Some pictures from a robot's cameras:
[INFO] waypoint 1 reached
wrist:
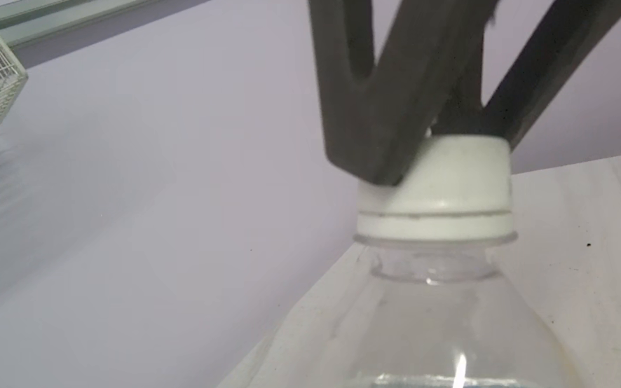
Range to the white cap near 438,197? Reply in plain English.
Close to 0.075 meters.

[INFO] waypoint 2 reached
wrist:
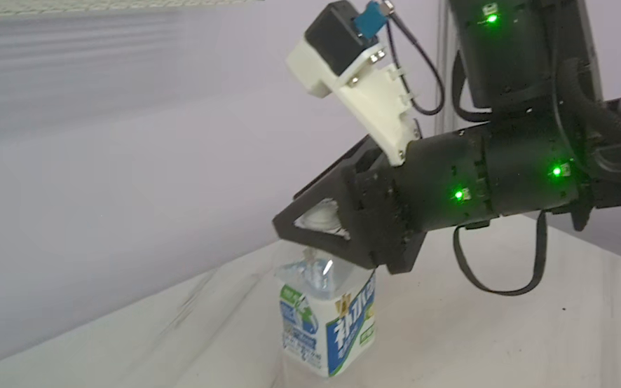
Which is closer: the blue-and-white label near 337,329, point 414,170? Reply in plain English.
Point 414,170 is the nearer one.

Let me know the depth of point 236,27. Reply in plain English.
It's about 0.623 meters away.

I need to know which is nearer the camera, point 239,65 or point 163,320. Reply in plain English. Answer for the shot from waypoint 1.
The nearer one is point 163,320.

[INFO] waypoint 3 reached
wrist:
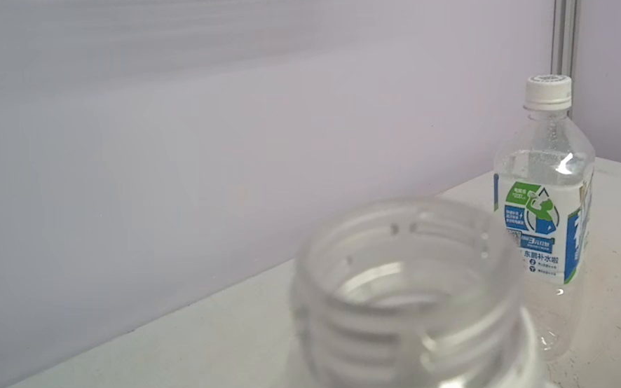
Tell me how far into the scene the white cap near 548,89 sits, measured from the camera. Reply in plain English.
Approximately 0.281 meters.

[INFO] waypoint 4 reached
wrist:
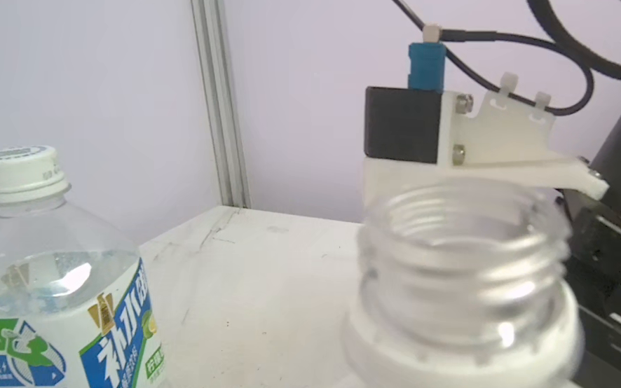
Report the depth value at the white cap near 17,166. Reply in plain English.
Roughly 0.241 meters.

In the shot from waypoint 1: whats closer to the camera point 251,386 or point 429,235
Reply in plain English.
Point 429,235, it seems.

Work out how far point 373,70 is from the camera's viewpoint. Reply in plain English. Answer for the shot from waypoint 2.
0.288 meters, roughly.

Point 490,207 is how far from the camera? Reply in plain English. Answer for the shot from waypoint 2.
It's about 0.268 meters away.

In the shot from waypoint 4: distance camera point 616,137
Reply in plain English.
0.151 meters or so.

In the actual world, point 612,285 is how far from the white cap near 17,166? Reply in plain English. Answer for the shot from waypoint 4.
I'd say 0.242 meters.

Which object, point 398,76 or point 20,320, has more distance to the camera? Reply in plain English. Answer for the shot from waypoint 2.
point 20,320

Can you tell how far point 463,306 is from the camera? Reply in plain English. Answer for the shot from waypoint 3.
It's roughly 0.053 meters from the lens.

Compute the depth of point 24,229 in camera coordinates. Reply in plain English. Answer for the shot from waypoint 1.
Approximately 0.528 meters.

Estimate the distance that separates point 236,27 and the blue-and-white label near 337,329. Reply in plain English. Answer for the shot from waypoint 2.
That's roughly 0.393 meters.

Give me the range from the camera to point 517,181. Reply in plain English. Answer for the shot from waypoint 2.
Looks like 0.252 meters.

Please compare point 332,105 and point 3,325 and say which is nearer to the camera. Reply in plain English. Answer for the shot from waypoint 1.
Point 332,105 is nearer.

